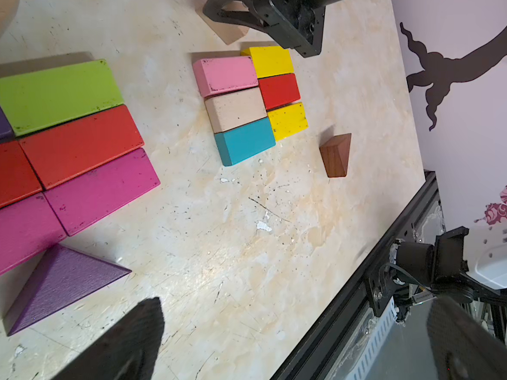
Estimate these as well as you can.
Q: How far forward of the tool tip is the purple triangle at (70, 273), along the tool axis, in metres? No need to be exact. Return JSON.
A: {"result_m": 0.05}
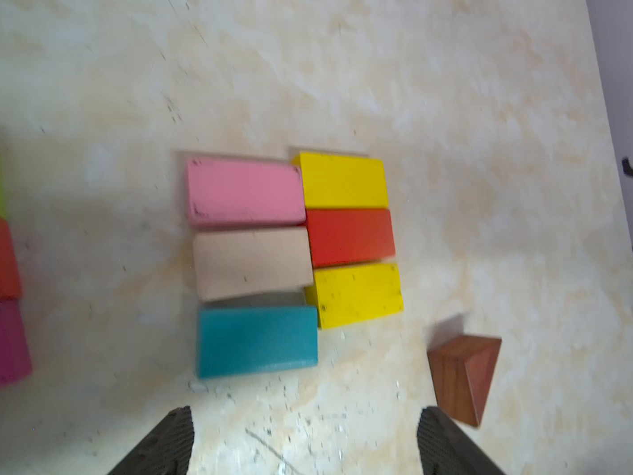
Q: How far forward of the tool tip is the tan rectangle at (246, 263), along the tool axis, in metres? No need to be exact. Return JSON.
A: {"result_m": 0.07}
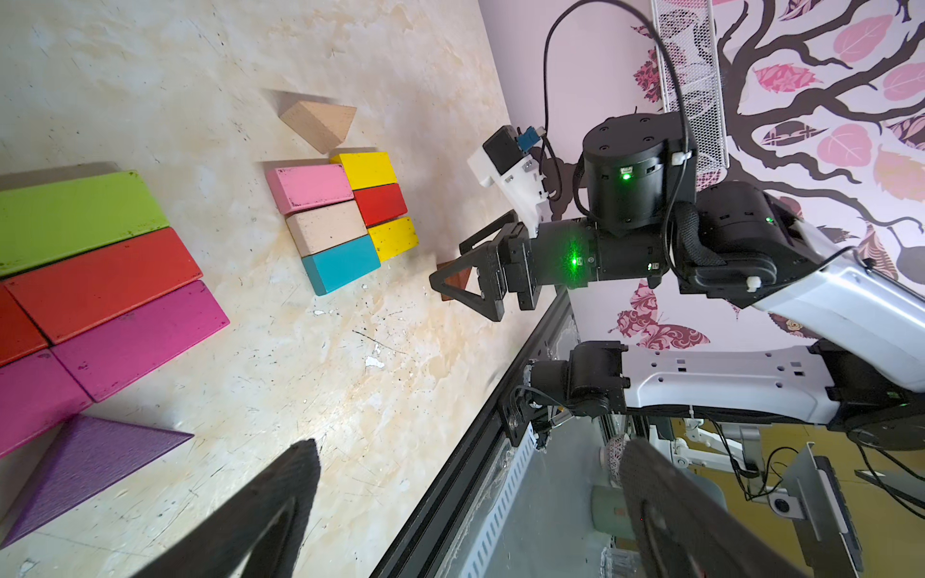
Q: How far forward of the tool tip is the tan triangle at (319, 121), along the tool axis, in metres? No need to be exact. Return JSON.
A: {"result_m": 0.21}
